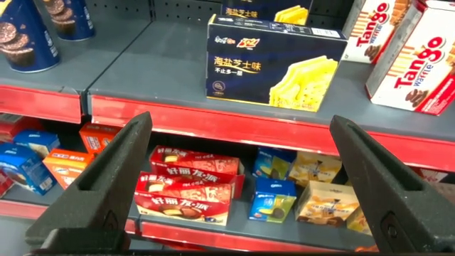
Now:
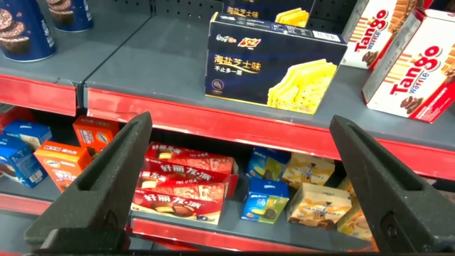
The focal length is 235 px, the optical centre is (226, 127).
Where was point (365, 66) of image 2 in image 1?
[368, 60]
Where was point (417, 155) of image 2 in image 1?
[425, 148]
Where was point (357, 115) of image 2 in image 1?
[361, 111]
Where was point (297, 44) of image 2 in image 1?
[296, 42]
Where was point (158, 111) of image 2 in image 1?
[162, 115]
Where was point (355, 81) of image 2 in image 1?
[358, 76]
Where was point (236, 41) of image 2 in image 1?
[235, 42]
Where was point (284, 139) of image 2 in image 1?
[288, 137]
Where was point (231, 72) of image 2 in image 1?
[231, 73]
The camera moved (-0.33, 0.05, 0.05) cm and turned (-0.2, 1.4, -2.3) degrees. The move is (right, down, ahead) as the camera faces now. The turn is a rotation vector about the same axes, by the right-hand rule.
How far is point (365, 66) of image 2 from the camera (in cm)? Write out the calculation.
In image 1: (368, 60)
Lens distortion: small
With the camera's turn undone = (368, 60) rotated by (0.2, -1.4, 2.3) degrees = (363, 66)
Disparity in x = 363 - 365 = -2 px, too small to triangulate
Depth ≈ 39.7 cm
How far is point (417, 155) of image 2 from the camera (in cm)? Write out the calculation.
In image 1: (425, 148)
Lens distortion: small
With the camera's turn undone = (425, 148) rotated by (0.2, -1.4, 2.3) degrees = (414, 154)
Disparity in x = 414 - 417 = -3 px, too small to triangulate
Depth ≈ 28.7 cm
